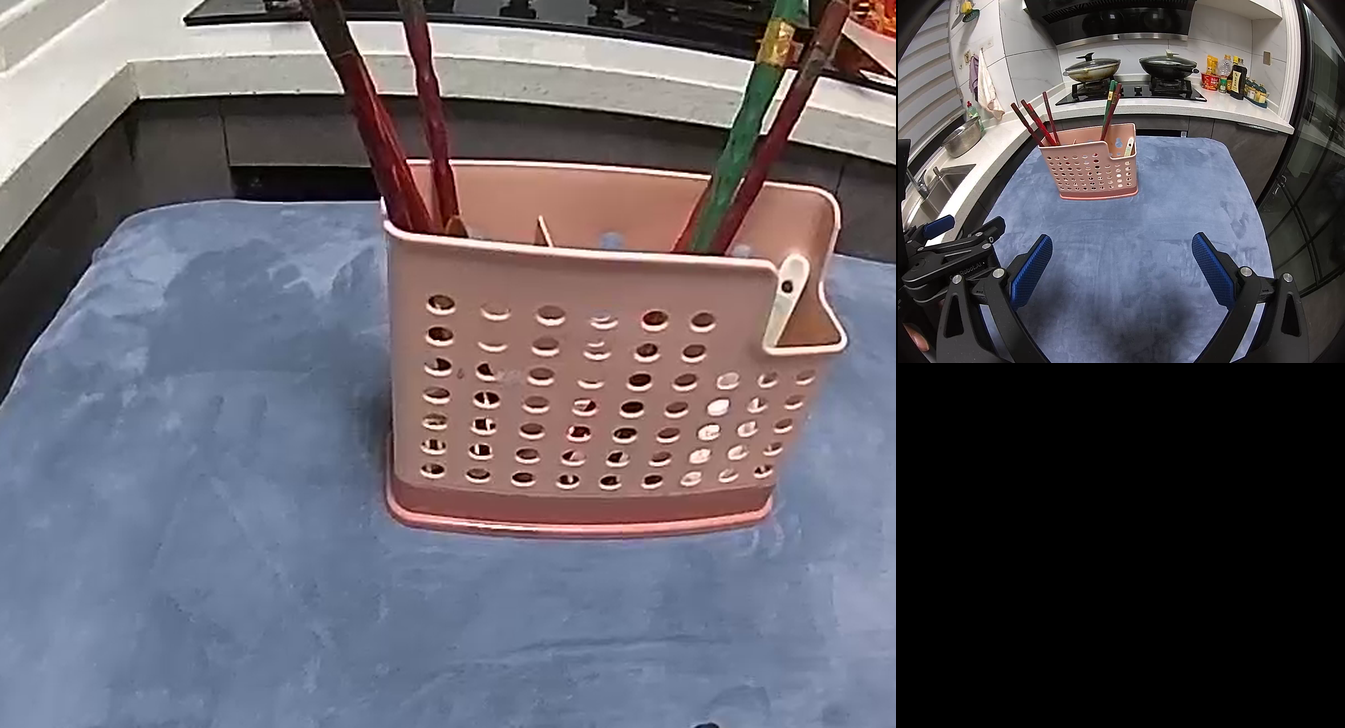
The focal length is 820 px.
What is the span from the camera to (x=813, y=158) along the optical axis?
0.723 meters

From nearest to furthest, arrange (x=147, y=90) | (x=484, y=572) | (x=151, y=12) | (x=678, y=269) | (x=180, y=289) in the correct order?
(x=678, y=269)
(x=484, y=572)
(x=180, y=289)
(x=147, y=90)
(x=151, y=12)

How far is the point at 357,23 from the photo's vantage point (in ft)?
2.474

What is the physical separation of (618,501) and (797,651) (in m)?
0.105

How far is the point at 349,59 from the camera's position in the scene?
0.763 ft

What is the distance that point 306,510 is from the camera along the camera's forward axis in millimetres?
362

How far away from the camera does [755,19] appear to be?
33.42 inches

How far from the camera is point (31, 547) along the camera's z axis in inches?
13.21

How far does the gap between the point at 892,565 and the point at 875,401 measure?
0.122m

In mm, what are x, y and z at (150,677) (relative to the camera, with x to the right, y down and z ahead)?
(-118, 124, 291)

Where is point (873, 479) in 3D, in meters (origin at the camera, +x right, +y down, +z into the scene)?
(0.232, 0.053, 0.397)

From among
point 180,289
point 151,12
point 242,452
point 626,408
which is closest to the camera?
point 626,408

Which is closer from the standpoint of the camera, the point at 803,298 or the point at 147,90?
the point at 803,298

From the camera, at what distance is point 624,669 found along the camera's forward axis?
30.9 centimetres

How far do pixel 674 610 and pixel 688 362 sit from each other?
110mm

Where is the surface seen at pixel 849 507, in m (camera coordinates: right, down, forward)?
(0.210, 0.065, 0.381)

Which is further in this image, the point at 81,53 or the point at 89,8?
the point at 89,8

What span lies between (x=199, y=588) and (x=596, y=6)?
71.8cm

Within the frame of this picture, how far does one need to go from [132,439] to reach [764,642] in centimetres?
31.8

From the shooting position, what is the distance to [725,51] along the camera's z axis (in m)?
0.762

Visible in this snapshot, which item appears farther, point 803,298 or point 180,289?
point 180,289

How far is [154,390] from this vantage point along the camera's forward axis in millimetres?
418

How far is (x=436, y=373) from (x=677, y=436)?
0.104m
